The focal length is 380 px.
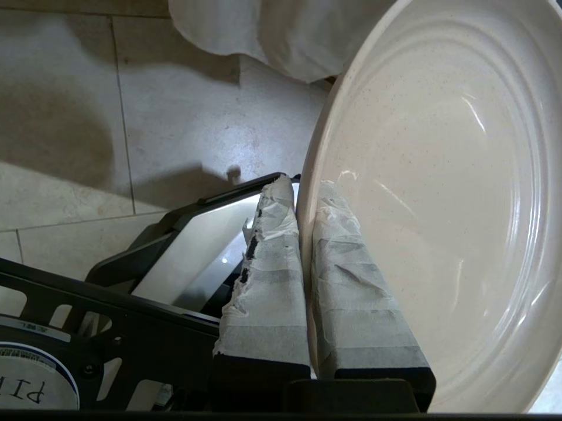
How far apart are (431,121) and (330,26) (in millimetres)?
328

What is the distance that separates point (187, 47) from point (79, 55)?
174 millimetres

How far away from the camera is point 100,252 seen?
0.65 meters

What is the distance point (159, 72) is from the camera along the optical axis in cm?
65.1

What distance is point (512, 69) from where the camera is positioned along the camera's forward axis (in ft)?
0.61

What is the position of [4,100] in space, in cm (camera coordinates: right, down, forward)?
(-42.0, -16.7, 56.4)

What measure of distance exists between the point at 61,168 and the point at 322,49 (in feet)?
1.47

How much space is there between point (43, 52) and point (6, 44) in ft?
0.16

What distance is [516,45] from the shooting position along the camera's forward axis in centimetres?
18.0

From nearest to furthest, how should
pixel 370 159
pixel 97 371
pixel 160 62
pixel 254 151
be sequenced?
pixel 370 159 → pixel 97 371 → pixel 160 62 → pixel 254 151

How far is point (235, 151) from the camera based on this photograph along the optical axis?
0.73 metres

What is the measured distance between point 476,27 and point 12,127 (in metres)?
0.64

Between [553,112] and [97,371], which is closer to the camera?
[553,112]

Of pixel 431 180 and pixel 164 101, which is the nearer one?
pixel 431 180

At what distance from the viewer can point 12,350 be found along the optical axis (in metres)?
0.20

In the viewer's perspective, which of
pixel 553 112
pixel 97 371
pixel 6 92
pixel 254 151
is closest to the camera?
pixel 553 112

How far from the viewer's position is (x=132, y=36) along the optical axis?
62.6 centimetres

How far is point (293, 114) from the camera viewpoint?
2.504 feet

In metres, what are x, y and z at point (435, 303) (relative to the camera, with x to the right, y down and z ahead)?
(0.077, 0.047, 0.192)

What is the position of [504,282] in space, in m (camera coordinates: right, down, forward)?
(0.121, 0.039, 0.209)

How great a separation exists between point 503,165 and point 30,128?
64.4cm

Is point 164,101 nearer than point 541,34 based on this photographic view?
No

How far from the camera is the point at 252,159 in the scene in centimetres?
74.2
